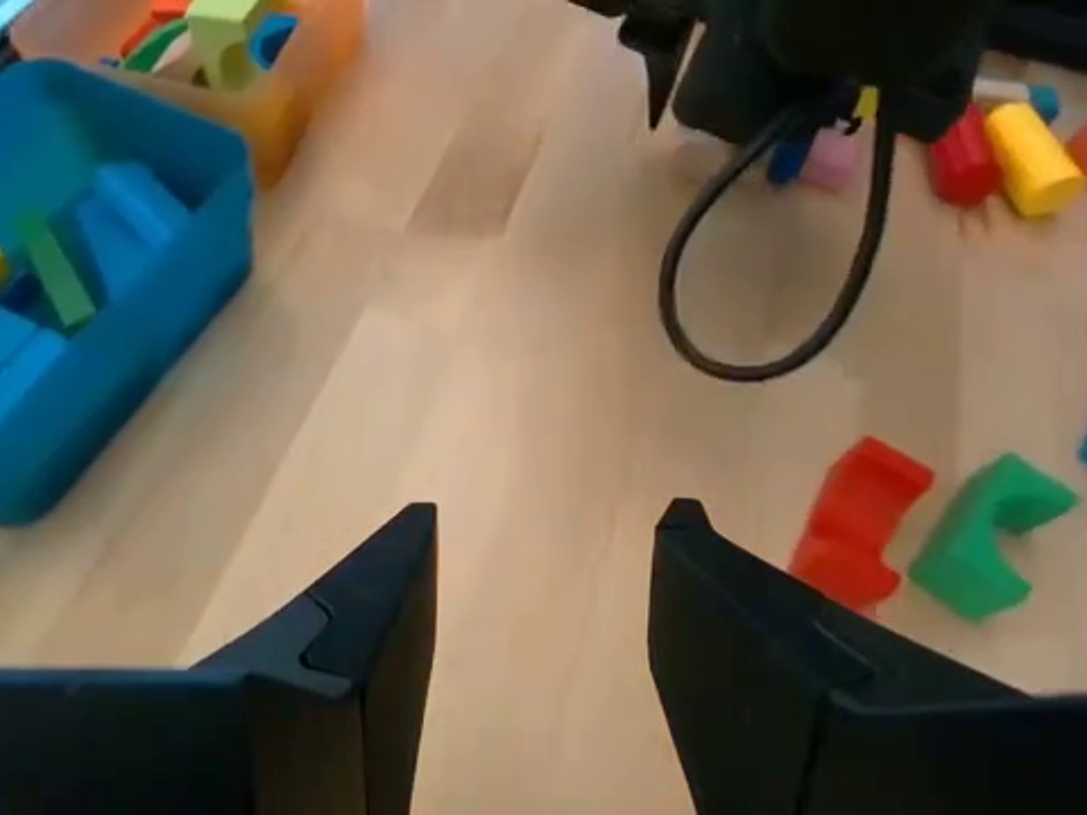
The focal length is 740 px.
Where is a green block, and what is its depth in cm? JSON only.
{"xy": [1013, 499], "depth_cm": 28.9}
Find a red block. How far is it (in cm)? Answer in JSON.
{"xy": [963, 157], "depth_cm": 39.9}
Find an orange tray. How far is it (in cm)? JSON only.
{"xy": [277, 109], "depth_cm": 35.9}
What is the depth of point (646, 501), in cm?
31.0
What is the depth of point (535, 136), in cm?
41.8
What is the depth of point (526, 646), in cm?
27.7
